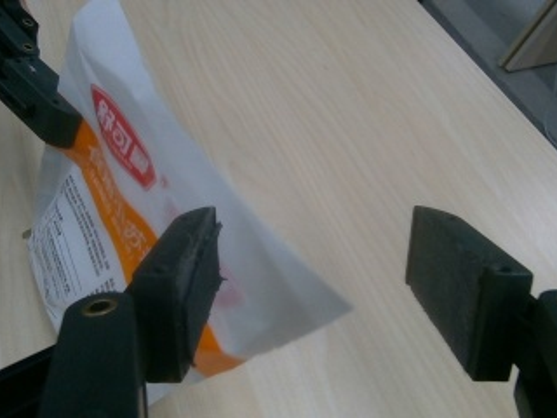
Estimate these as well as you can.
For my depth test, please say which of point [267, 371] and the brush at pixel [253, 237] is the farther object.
Not in this picture.
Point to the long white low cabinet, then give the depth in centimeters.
Not visible.
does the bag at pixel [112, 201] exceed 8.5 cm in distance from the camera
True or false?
True.
